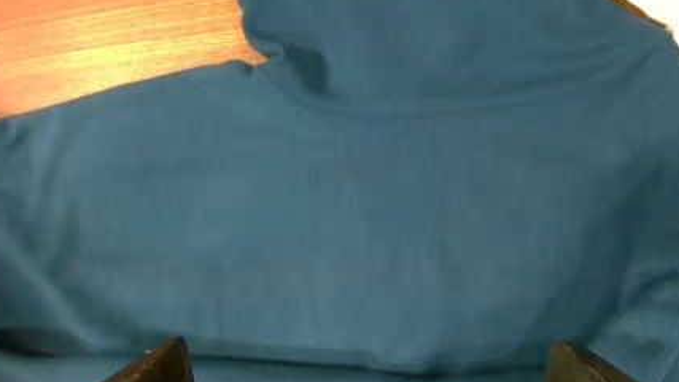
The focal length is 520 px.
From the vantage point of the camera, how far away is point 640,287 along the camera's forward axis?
237mm

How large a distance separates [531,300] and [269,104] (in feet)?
0.657

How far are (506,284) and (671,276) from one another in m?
0.088

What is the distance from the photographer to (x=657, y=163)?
0.863ft

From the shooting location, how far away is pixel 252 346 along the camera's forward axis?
0.337 meters

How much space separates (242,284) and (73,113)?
0.182m

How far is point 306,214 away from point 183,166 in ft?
0.310

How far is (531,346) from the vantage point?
0.281 meters

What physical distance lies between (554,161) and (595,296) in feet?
0.252

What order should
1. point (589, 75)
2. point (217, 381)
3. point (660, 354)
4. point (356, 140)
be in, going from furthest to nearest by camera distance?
point (217, 381) → point (356, 140) → point (589, 75) → point (660, 354)

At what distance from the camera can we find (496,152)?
0.291m

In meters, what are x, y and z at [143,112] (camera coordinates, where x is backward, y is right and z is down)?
(-0.369, -0.135, -0.055)

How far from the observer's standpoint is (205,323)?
348 mm

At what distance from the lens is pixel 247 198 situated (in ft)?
1.120

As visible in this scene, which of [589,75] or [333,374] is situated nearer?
[589,75]

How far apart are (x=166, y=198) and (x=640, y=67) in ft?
0.999

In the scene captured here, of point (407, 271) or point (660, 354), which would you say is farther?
point (407, 271)

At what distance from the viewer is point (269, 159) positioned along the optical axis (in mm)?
337

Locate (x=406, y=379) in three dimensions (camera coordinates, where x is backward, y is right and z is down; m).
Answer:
(-0.304, 0.040, 0.111)

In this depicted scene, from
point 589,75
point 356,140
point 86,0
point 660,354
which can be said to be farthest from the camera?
point 86,0

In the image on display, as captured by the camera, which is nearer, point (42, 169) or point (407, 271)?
point (407, 271)

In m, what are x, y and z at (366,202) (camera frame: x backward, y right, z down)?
(-0.316, 0.017, 0.007)

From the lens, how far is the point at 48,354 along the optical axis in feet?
1.279
